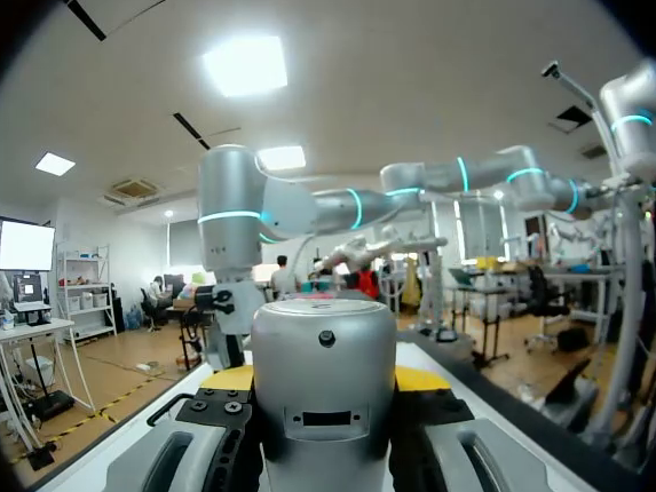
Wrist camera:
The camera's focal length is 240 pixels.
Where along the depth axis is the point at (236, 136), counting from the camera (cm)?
257 centimetres
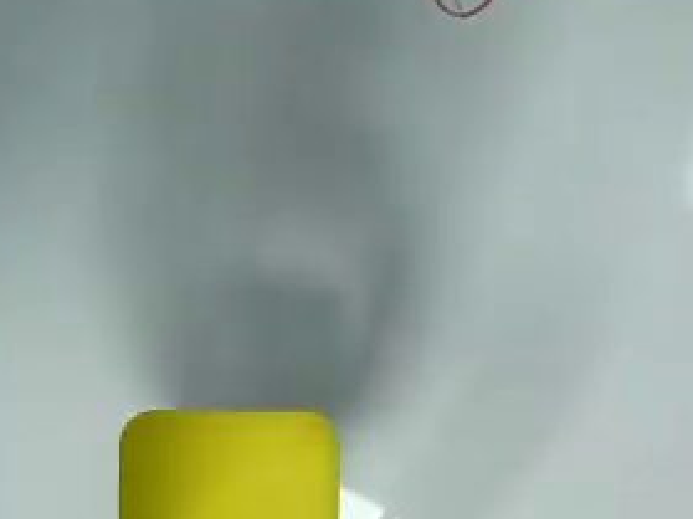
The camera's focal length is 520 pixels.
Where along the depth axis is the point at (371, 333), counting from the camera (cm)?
17 centimetres
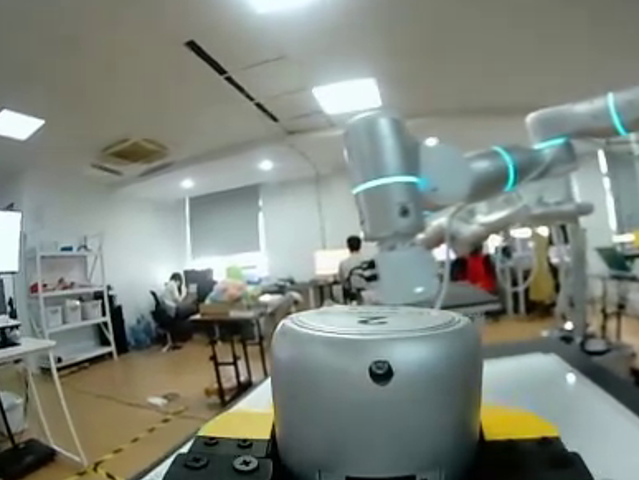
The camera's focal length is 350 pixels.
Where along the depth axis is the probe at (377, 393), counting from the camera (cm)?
6 centimetres
